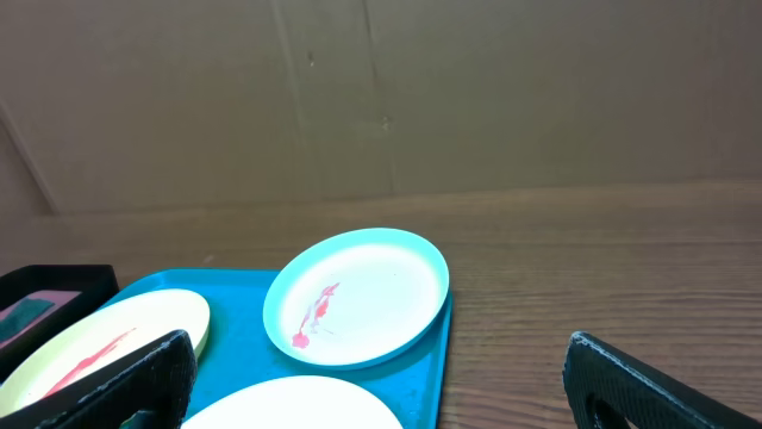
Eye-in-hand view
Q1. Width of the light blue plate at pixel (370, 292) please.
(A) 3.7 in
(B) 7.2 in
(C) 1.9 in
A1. (B)

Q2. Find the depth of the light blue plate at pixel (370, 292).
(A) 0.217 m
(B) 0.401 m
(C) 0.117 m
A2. (B)

